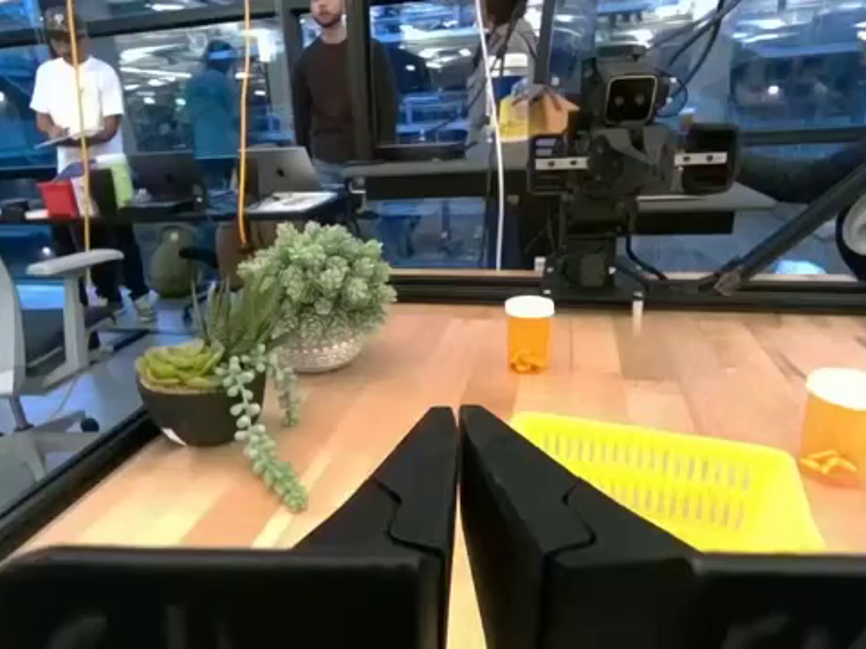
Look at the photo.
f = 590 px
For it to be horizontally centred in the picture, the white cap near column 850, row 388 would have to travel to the left.
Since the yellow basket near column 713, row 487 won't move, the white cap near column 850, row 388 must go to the left in the image to meet it.
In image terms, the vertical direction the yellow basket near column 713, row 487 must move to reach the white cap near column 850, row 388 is up.
